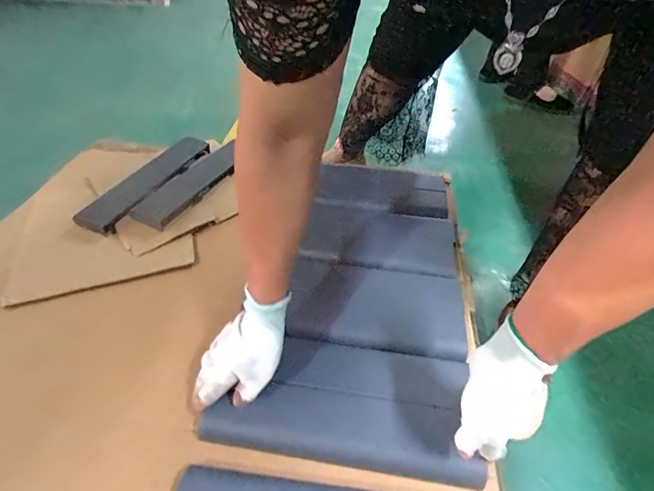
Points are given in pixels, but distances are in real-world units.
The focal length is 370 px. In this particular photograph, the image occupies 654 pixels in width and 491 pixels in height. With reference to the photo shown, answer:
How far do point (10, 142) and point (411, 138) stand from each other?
80.1 cm

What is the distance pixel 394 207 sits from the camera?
735 mm

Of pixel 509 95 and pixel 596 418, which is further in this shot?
pixel 509 95

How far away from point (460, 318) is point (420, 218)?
221 mm

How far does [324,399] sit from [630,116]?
0.689 meters

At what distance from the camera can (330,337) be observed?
0.520m

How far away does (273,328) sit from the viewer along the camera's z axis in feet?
1.383

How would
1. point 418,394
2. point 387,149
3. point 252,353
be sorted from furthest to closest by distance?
point 387,149, point 418,394, point 252,353

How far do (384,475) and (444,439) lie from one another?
78mm

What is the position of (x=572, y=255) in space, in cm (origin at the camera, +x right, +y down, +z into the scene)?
(20.4, 0.8, 31.1)

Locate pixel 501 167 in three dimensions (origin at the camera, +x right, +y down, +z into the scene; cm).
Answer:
(51.0, -22.8, 109.3)

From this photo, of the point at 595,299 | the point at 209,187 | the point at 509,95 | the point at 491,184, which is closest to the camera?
the point at 595,299

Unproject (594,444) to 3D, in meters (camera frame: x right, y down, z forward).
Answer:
(0.403, 0.301, 0.564)

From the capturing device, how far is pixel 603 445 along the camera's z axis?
22.07 inches

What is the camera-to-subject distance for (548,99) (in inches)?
53.68

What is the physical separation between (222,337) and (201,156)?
0.554m

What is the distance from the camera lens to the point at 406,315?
55.4cm

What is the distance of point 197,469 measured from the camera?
40.5 cm

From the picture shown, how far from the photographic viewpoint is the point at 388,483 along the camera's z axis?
1.345ft

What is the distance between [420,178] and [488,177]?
390 millimetres

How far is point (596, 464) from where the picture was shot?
55.0 cm

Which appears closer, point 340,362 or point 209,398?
point 209,398

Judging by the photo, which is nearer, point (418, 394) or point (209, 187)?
point (418, 394)
